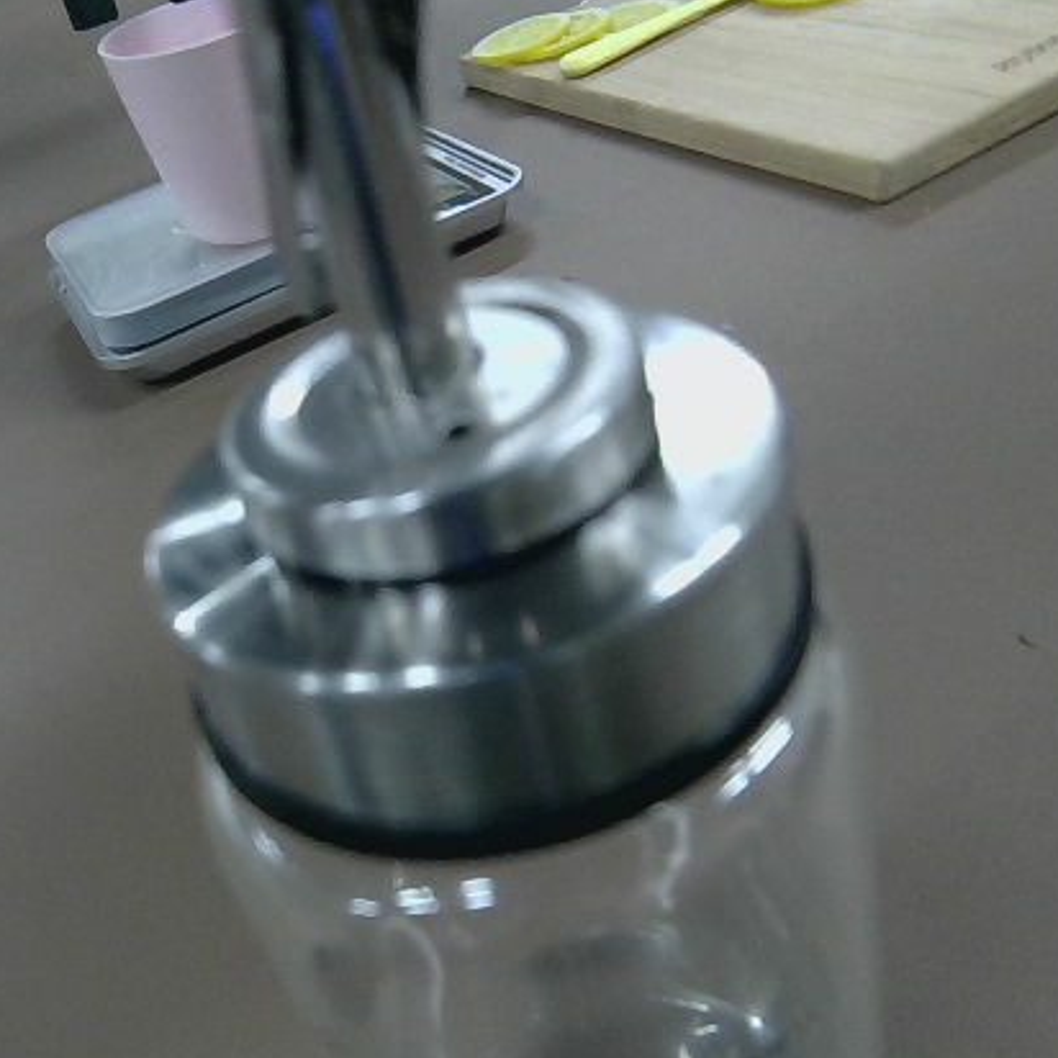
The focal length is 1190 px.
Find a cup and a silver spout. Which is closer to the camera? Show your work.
Cup: pixel (175, 68), depth ~ 43.5 cm
Silver spout: pixel (329, 24), depth ~ 17.1 cm
Depths: 17.1 < 43.5
Closer to the camera: silver spout
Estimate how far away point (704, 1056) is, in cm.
21.8
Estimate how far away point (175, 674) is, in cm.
35.0
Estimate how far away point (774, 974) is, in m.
0.227
